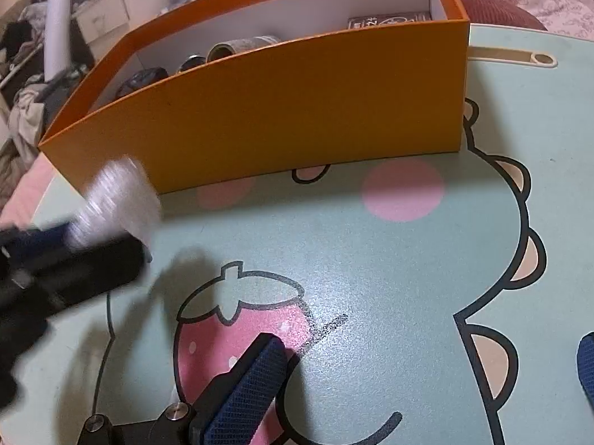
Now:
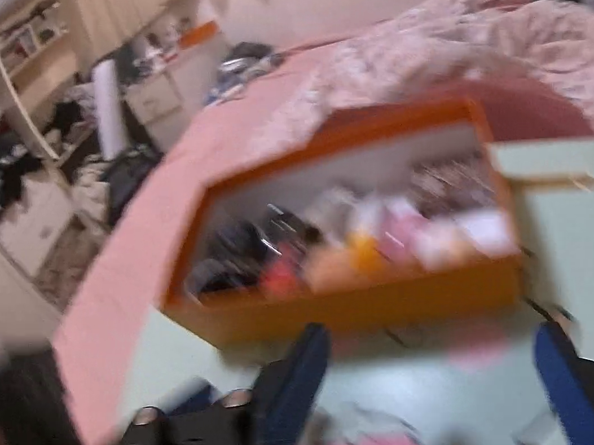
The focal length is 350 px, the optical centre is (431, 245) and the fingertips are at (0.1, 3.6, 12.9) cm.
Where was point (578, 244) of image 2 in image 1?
[536, 108]
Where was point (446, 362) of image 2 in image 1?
[360, 208]
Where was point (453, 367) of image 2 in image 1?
[368, 214]
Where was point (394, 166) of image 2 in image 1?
[332, 19]
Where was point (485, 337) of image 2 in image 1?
[415, 181]
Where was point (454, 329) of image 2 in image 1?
[375, 171]
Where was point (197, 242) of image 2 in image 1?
[105, 88]
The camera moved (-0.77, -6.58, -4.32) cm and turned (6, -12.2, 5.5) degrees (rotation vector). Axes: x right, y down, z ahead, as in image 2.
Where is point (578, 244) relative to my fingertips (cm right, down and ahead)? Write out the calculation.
Match in image 1: (536, 108)
Lens distortion: too large to triangulate
Depth by eye ~ 21.3 cm
Right of the camera ~ 9.5 cm
Down from the camera ~ 0.0 cm
Offset = (right, down, depth) - fingertips = (9.5, 0.0, 21.3) - (0.1, 3.6, 12.9) = (9.4, -3.6, 8.4) cm
Between the fingers? no
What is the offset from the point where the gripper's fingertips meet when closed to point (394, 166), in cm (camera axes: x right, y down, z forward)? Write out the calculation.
Match in image 1: (332, 19)
Lens distortion: too large to triangulate
Depth by eye ~ 26.8 cm
Right of the camera = (x - centre x) * depth / focal length = (394 - 431) * 26.8 / 350 = -2.8 cm
Down from the camera = (y - centre y) * depth / focal length = (166 - 245) * 26.8 / 350 = -6.0 cm
Offset = (right, down, depth) - fingertips = (-2.8, -6.0, 26.8) - (0.1, 3.6, 12.9) = (-2.9, -9.6, 13.9) cm
Between the fingers? no
